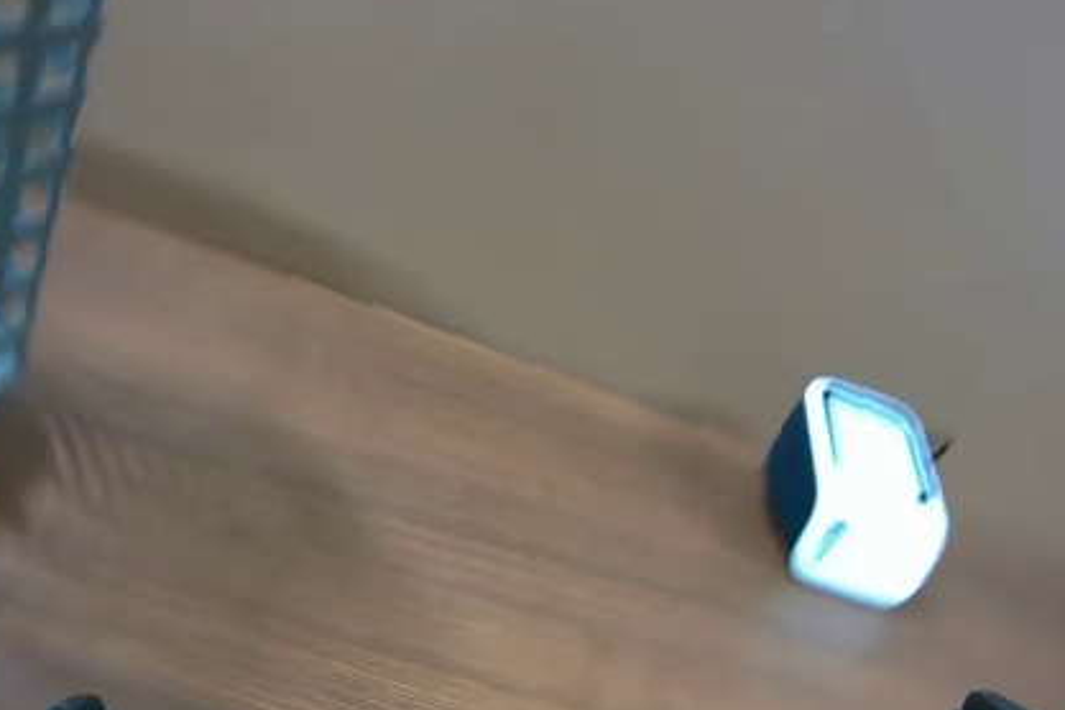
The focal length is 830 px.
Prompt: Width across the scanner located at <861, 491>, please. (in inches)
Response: 4.5in

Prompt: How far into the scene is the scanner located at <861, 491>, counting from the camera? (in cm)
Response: 48.9cm

